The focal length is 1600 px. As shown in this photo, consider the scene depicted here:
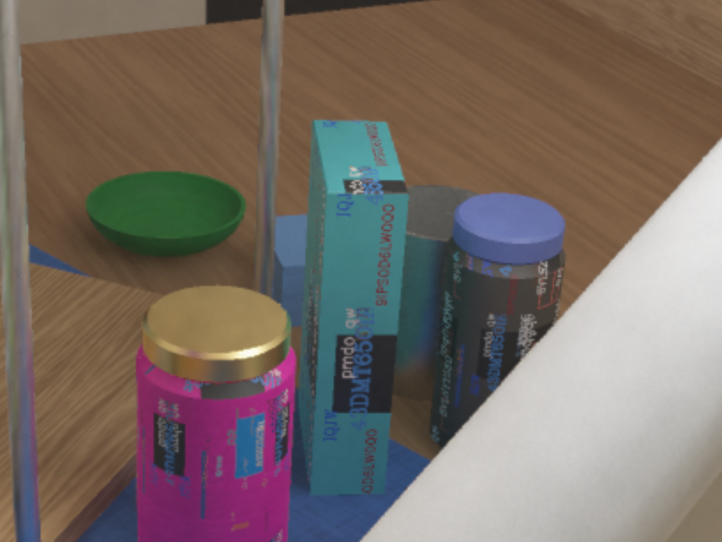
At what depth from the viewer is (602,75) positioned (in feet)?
4.55

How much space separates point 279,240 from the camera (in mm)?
968

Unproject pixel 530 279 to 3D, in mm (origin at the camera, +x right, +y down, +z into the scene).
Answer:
(83, 4, 783)

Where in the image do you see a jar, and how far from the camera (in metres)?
(214,436), 0.688 metres

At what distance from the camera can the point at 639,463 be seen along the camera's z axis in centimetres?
45.5

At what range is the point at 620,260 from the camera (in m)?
0.50

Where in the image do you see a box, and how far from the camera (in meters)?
(350, 304), 0.755 meters

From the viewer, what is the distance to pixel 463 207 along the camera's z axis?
0.80m

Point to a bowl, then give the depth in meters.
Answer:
[165,212], 1.075 meters

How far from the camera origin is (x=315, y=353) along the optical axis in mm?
780

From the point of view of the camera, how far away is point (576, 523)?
17.48 inches

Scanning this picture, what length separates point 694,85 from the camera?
4.519 ft
